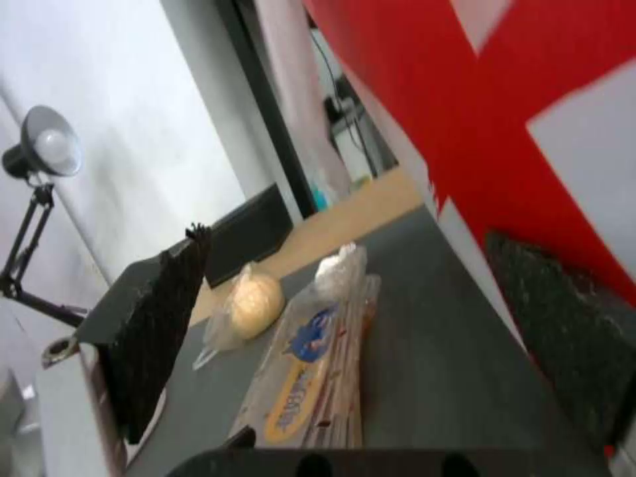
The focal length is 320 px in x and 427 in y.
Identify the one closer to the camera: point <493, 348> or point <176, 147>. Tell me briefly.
Point <493, 348> is in front.
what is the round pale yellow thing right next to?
the clear printed food packet
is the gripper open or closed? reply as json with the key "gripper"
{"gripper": "open"}
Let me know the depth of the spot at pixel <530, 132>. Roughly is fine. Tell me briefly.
9 centimeters or so.
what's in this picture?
a tilted view from a gripper over a dark tabletop with a clear printed food packet, a round pale yellow item in clear plastic, a desk lamp off to the left and something big in red and white on the right.
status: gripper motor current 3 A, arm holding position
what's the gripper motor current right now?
3 A
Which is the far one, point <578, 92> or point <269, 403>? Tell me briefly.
Point <269, 403>.
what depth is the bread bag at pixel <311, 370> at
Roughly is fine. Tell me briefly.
Maybe 23 centimeters.
